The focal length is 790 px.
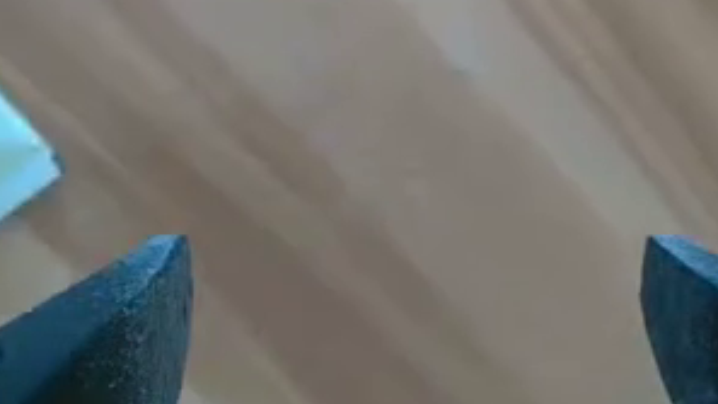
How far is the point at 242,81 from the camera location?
161 mm

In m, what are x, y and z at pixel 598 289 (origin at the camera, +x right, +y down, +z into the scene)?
(0.052, 0.019, 0.172)

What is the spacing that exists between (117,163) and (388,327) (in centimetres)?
6.6

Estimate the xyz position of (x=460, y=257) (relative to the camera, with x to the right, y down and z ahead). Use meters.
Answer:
(0.021, 0.012, 0.169)

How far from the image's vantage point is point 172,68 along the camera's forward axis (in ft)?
0.523

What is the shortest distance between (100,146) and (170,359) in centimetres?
7.5

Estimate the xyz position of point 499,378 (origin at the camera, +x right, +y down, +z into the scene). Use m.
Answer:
(0.030, 0.038, 0.173)

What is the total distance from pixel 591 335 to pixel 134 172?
10.3 cm

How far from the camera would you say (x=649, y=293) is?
0.353ft

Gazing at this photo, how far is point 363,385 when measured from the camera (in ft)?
0.561

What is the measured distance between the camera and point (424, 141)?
0.165 metres

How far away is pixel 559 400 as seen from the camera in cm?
17.5

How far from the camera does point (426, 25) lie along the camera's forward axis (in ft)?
0.533

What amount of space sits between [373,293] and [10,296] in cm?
7.5

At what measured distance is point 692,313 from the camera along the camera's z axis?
95 mm

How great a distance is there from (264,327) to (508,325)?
0.171ft

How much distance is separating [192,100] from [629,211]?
3.78 inches

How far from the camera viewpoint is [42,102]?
0.519ft
